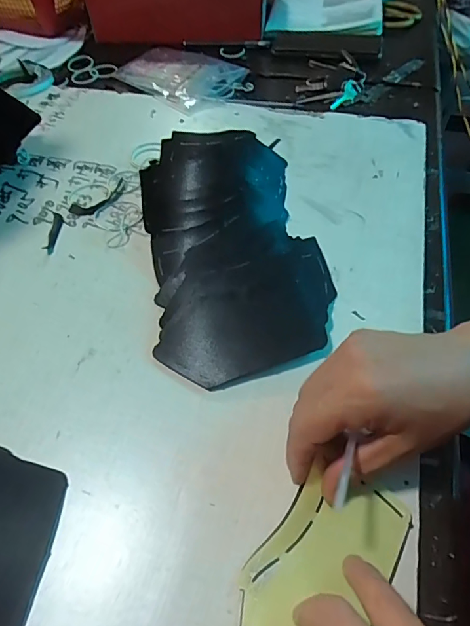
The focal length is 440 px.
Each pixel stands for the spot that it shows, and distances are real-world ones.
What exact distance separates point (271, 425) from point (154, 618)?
0.437 ft

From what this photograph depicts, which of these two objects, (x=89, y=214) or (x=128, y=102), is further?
(x=128, y=102)

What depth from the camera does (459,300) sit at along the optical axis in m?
1.308

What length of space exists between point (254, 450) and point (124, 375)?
0.381 ft

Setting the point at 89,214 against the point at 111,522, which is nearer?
the point at 111,522

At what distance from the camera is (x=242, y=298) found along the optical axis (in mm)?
359

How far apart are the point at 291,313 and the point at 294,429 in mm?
116

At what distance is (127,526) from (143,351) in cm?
12.8

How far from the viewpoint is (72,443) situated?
0.315 m

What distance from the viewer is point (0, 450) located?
0.309 metres

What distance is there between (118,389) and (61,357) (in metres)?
0.059

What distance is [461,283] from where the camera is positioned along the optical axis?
1343 mm

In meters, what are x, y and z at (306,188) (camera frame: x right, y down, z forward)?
(0.076, -0.134, 0.472)

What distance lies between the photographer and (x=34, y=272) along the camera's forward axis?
0.419 metres

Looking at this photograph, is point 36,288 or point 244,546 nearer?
point 244,546

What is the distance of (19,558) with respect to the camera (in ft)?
0.884

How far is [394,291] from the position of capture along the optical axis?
38.4 cm

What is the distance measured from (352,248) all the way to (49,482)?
0.313 m

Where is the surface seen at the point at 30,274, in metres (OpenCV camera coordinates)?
(-0.191, -0.036, 0.417)

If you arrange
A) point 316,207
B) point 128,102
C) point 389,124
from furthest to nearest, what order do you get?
point 128,102, point 389,124, point 316,207

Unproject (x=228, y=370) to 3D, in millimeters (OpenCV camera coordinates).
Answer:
(-5, 44, 341)

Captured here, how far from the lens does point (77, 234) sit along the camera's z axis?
447 millimetres

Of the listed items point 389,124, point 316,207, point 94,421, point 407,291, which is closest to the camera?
point 94,421
